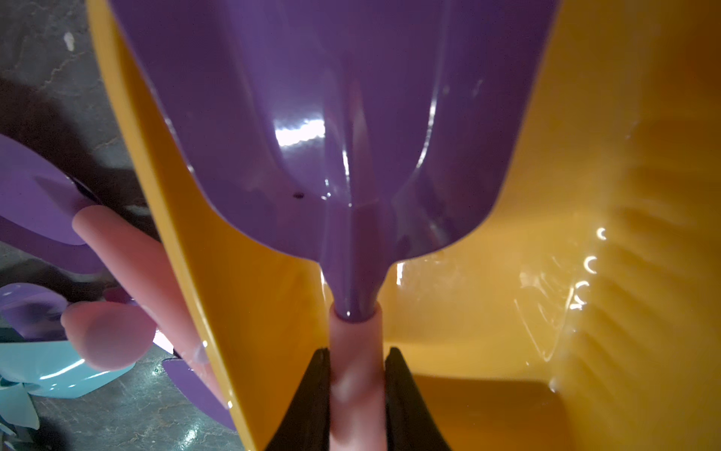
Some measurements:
distance from camera to the spot at pixel <628, 92> = 9.1 cm
front-most of the spot at pixel <238, 403>, the spot at pixel <462, 425> = the spot at pixel <238, 403>
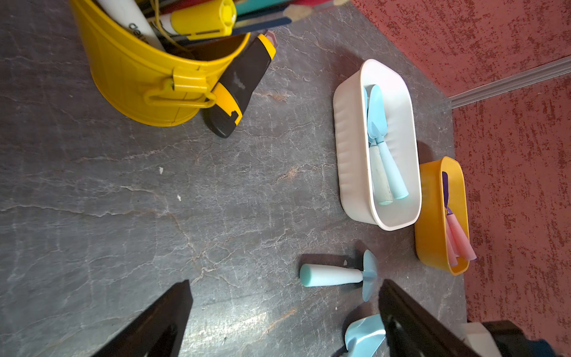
distance from camera to the spot at pixel <311, 70> = 32.1 cm
front-most of the spot at pixel <306, 226>, the spot at pixel <102, 18> = the spot at pixel <102, 18>
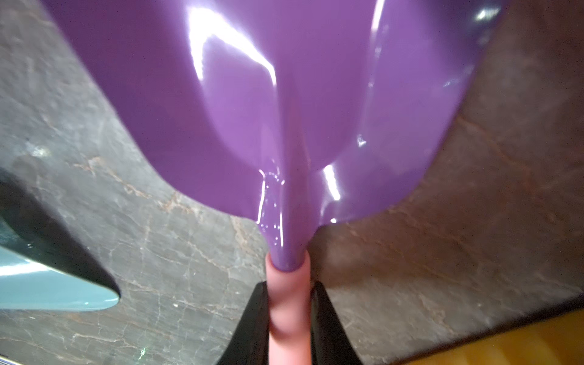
distance from camera to the spot at pixel <218, 325> = 12.9 cm
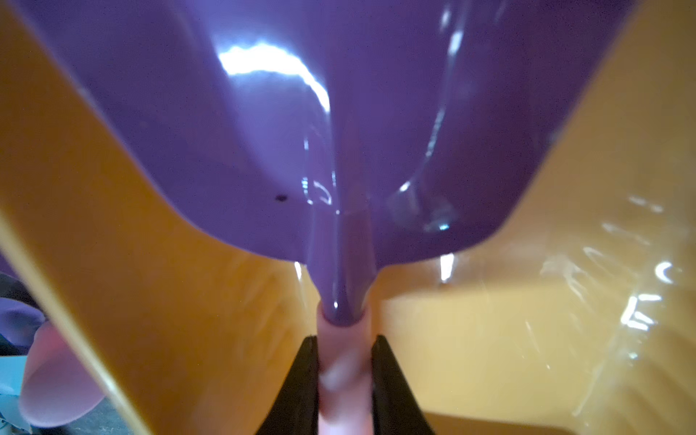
distance from camera to the spot at pixel <504, 405> = 12.2 cm
